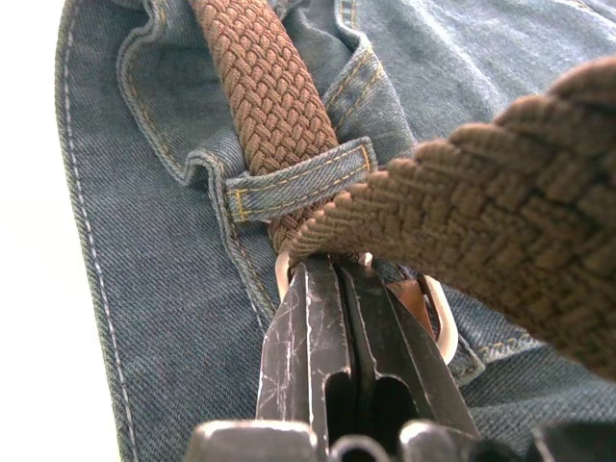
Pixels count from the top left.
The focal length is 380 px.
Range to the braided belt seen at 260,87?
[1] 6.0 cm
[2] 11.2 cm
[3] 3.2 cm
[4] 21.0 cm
[2]
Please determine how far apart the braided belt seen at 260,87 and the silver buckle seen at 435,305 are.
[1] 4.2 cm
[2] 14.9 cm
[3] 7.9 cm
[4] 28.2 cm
[3]
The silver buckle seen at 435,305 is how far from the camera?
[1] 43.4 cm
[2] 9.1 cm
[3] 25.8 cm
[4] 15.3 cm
[2]
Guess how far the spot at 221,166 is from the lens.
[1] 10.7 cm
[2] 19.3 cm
[1]
